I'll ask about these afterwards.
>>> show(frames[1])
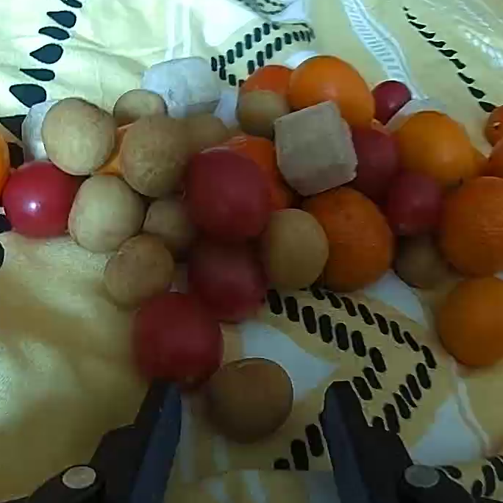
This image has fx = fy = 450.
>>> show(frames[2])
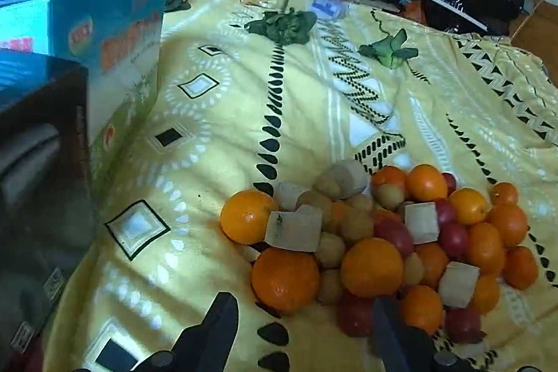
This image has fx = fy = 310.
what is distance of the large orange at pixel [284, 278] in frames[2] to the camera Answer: Approximately 16.7cm.
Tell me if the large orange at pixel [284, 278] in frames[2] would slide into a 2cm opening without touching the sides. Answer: No.
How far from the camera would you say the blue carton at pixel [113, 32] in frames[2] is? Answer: Approximately 12.8cm.
